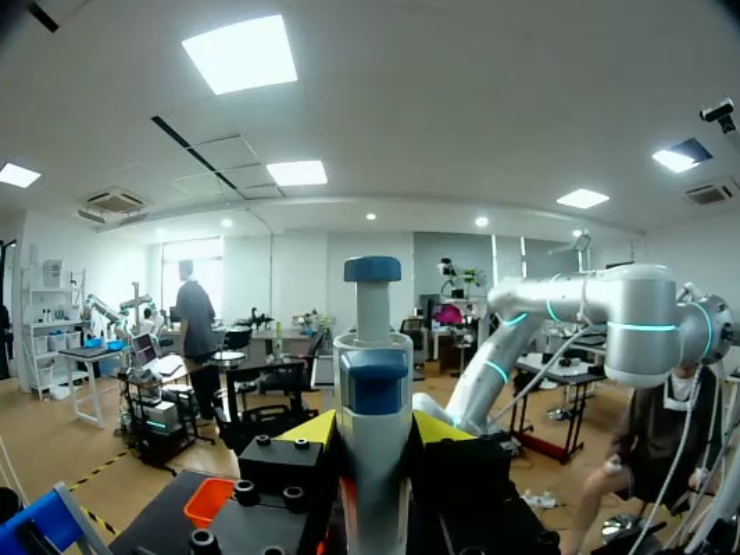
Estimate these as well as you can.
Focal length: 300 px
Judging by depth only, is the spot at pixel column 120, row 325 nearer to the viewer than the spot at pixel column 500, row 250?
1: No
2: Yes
2
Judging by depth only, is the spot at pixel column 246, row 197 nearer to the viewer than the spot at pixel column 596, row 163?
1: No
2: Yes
1
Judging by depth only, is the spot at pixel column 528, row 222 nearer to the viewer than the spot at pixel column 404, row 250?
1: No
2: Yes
2
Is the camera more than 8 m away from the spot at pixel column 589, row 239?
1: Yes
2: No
2
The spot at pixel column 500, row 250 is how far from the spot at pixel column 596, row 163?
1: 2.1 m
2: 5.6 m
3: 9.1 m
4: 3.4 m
4
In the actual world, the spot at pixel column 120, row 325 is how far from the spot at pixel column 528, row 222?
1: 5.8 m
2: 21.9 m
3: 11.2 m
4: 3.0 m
1
